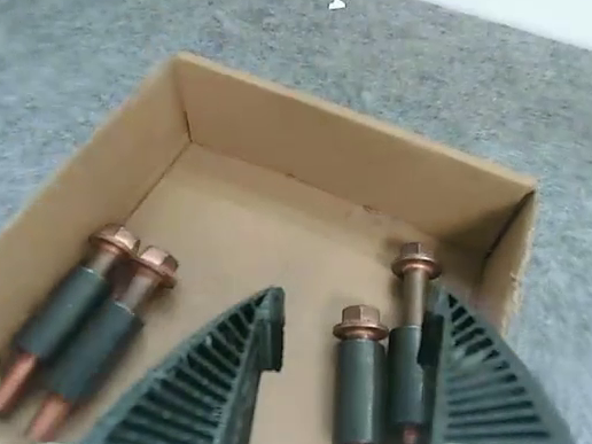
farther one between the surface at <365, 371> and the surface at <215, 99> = the surface at <215, 99>
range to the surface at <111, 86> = 28 centimeters
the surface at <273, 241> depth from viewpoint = 23 centimeters
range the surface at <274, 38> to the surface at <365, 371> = 21 centimeters
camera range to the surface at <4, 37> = 30 centimeters
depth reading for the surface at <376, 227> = 23 centimeters
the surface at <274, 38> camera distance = 30 centimeters
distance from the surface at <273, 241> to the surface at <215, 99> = 7 centimeters
